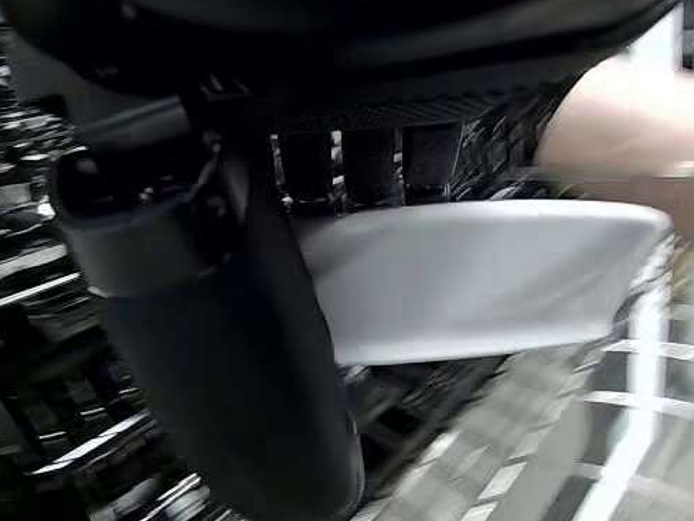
Prompt: Does the camera see point (217, 432) at a greater distance than point (111, 457)?
[A] Yes
[B] No
Response: B

Prompt: Which is nearest the camera out of point (122, 7) and point (265, 353)?
[A] point (265, 353)
[B] point (122, 7)
Response: B

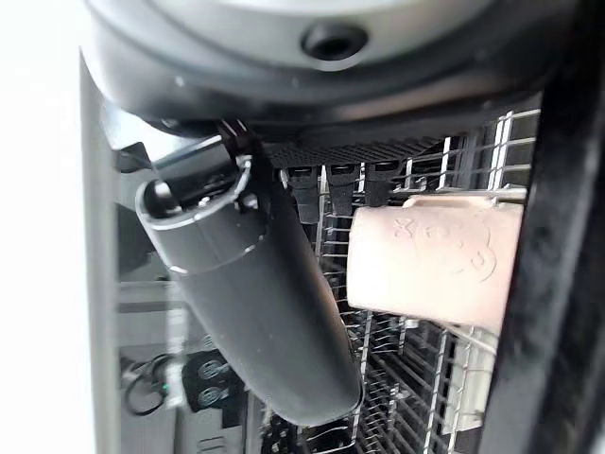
Prompt: Does the camera see point (317, 345) at a greater distance than point (509, 247)?
[A] No
[B] Yes
Response: A

Prompt: Which is nearest the camera out of point (509, 407) and point (458, 276)?
[A] point (458, 276)
[B] point (509, 407)
Response: B

